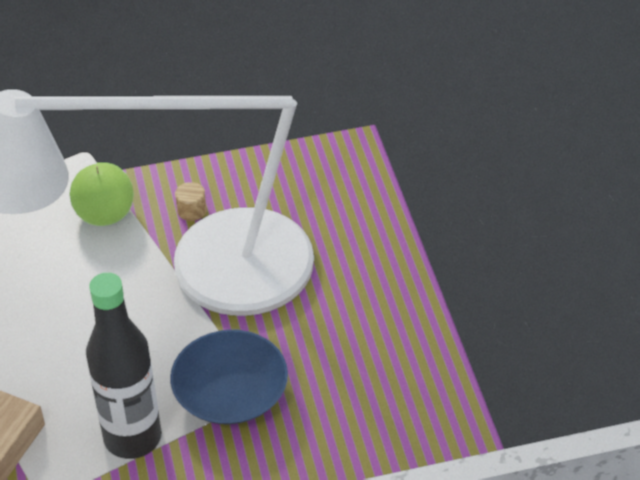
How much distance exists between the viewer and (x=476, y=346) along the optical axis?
2.62m

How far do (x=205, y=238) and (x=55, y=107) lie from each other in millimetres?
298

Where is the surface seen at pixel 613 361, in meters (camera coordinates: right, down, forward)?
(0.501, 0.207, 2.599)

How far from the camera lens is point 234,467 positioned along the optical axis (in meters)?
1.52

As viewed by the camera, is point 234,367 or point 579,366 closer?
point 234,367

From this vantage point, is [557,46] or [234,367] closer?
[234,367]

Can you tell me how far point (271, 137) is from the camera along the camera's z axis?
2.99m

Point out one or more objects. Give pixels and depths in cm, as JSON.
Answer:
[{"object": "bottle", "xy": [121, 374], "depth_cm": 142.6}]

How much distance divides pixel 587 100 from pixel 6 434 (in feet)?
5.97

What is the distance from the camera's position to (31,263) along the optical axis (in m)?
1.71

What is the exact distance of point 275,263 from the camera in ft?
5.51

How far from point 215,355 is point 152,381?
13.7 cm

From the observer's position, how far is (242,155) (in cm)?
182.3

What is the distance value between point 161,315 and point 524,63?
1651 millimetres

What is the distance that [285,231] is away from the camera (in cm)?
171.1

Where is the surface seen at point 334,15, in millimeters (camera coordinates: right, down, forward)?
(31, -478, 3244)

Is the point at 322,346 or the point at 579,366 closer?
the point at 322,346

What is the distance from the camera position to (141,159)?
2.95 m
